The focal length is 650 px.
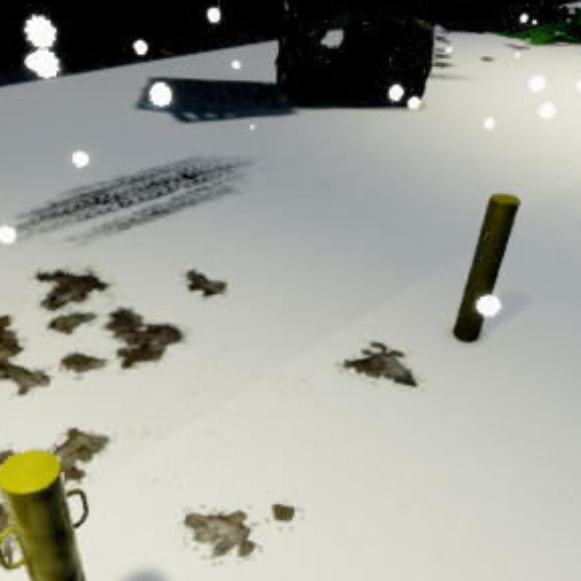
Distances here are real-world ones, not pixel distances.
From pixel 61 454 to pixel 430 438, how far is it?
243cm

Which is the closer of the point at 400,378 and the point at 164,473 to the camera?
the point at 164,473

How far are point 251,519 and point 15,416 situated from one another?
1922 millimetres

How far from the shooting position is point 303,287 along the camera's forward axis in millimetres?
6145

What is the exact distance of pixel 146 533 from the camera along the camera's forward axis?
3368mm

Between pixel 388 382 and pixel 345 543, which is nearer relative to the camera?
pixel 345 543

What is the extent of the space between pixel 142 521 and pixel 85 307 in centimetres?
260

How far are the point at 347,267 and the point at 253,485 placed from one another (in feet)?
10.6

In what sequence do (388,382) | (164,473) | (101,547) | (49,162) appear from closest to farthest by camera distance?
(101,547)
(164,473)
(388,382)
(49,162)

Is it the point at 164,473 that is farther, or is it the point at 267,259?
the point at 267,259

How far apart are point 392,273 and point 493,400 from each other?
218 centimetres

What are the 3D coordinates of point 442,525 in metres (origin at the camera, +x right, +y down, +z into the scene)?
(0.88, 1.36, 3.55)

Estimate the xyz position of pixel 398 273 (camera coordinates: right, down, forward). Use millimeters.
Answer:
(1065, -123, 6536)

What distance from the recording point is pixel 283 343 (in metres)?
5.31

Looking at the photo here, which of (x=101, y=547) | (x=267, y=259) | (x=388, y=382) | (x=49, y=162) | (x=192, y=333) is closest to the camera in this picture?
(x=101, y=547)

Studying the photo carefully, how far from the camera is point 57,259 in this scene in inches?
248

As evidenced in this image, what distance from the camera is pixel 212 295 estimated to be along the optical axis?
233 inches

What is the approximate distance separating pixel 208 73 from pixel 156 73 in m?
0.95

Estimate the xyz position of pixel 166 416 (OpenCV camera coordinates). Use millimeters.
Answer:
(-873, 899, 4435)

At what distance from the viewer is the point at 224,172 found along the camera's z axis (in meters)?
8.56

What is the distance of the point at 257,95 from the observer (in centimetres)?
1172

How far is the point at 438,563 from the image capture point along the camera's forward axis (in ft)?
10.9

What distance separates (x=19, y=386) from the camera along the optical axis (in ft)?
15.2
